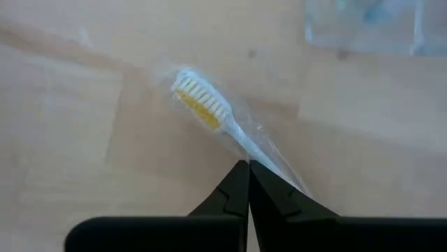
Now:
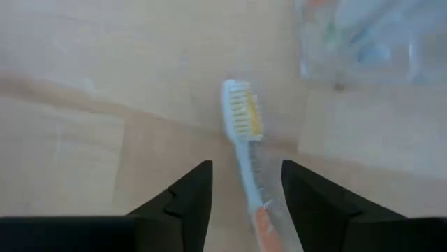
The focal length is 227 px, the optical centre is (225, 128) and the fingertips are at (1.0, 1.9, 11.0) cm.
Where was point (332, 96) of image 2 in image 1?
[335, 63]
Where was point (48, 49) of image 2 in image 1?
out of view
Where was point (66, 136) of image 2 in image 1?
[56, 89]
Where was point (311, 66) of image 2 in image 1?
[316, 31]
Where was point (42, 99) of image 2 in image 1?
[32, 48]
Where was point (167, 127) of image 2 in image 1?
[164, 88]
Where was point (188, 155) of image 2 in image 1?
[185, 116]
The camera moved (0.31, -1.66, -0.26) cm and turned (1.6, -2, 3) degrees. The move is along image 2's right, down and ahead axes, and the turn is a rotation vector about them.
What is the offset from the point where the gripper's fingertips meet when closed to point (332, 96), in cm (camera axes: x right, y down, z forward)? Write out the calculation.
Match in image 1: (335, 63)
Lens distortion: small
Corrected for the turn = (335, 63) rotated by (-1.6, 2, -3) degrees = (341, 63)
Disparity in y = 63 − 96 = -33 px
Pixels from centre = 63 − 128 = -65 px
Depth = (focal length × move down − pixels from centre × move ahead) ÷ disparity = (227 × (-1.66) − (-65) × (-0.26)) ÷ (-33) = (-376.82 − 16.9) ÷ (-33) = -393.72 ÷ (-33) = 11.9 cm
Right of the camera = (x − centre x) × depth ÷ focal length = (332 − 225) × 11.9 ÷ 227 = 5.6 cm
Down from the camera = (y − centre y) × depth ÷ focal length = (96 − 128) × 11.9 ÷ 227 = -1.7 cm
Offset = (right, down, depth) − fingertips = (5.6, -1.7, 11.9) − (1.0, 1.9, 11.0) = (4.6, -3.6, 0.9) cm
If I closed now, would that point be between the fingertips? no
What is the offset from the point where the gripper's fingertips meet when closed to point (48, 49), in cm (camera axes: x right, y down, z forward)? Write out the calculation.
Match in image 1: out of view, so can't triangulate
Estimated depth ≈ 12.2 cm
Right of the camera = (x − centre x) × depth ÷ focal length = (48 − 225) × 12.2 ÷ 227 = -9.5 cm
Down from the camera = (y − centre y) × depth ÷ focal length = (49 − 128) × 12.2 ÷ 227 = -4.2 cm
Offset = (right, down, depth) − fingertips = (-9.5, -4.2, 12.2) − (1.0, 1.9, 11.0) = (-10.5, -6.1, 1.2) cm
If I closed now, would that point be between the fingertips? no
